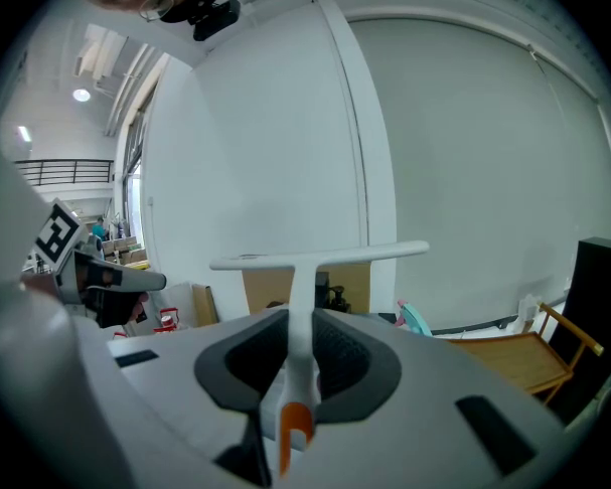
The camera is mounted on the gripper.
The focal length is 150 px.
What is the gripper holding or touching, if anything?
A white T-shaped tool with an orange part on its handle
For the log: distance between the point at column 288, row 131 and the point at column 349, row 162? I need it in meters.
0.30 metres or so.
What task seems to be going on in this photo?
A gripper seems to be handling a T-shaped tool above a pale table.
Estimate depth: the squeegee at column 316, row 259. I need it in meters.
Close to 0.14 metres.
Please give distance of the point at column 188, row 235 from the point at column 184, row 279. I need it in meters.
It comes to 0.39 metres.
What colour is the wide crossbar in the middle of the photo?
The crossbar is white.
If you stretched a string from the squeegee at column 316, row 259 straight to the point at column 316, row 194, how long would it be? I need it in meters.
About 0.47 metres apart.
